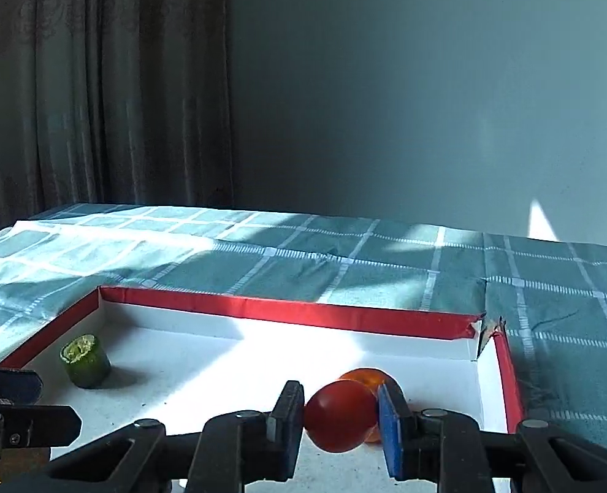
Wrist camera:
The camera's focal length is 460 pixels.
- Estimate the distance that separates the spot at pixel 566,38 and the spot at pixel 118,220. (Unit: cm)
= 95.3
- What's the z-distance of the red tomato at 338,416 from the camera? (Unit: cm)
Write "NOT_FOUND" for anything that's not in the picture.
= 12.4
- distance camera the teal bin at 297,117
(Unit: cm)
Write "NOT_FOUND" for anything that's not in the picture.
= NOT_FOUND
